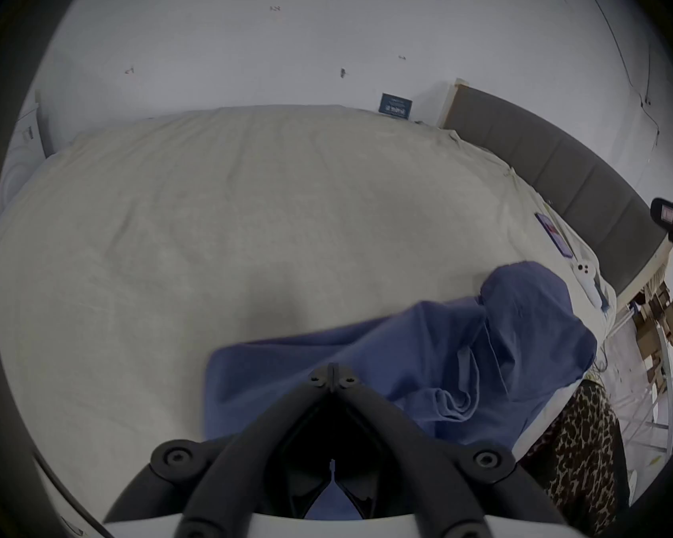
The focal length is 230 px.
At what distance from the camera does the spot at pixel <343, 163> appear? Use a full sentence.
Looking through the camera, the spot at pixel <343, 163> is about 38.5 centimetres away.
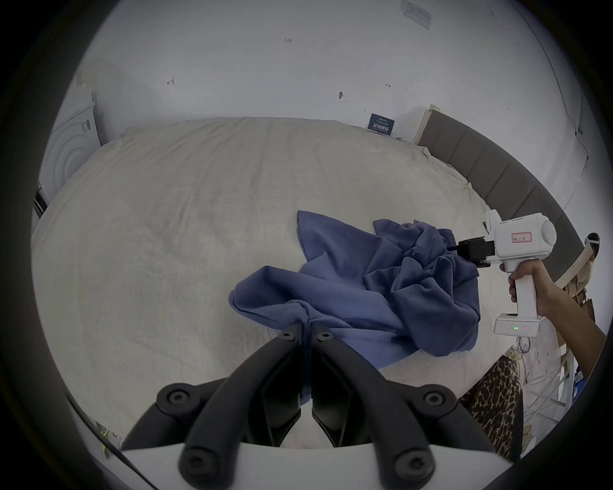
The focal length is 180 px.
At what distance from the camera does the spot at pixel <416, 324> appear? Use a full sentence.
Looking through the camera, the spot at pixel <416, 324> is about 16.2 centimetres away.
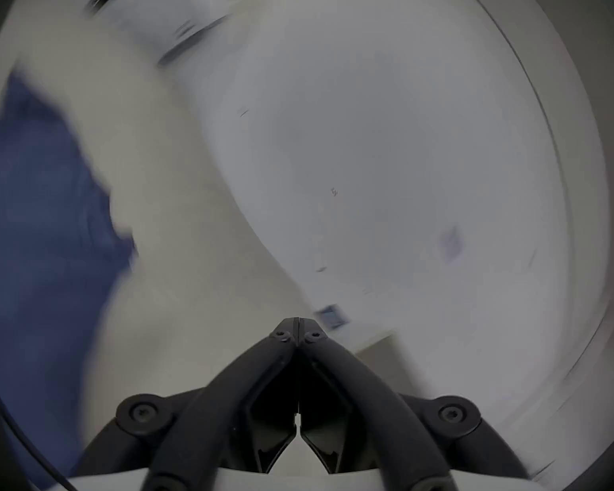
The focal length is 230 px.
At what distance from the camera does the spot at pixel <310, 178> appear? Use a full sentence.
Looking through the camera, the spot at pixel <310, 178> is about 113.3 centimetres away.
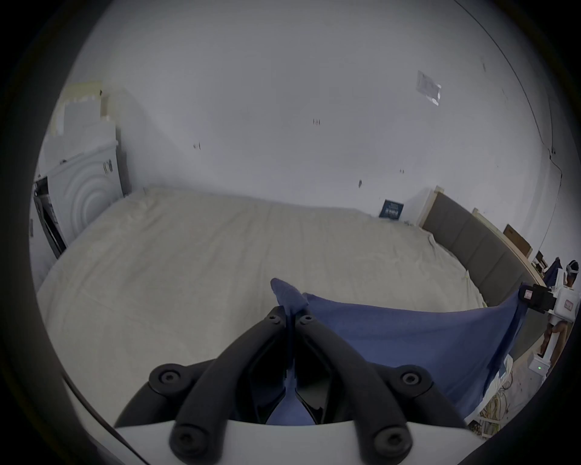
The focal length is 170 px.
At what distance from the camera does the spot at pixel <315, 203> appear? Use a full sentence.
Looking through the camera, the spot at pixel <315, 203> is about 101.6 centimetres away.
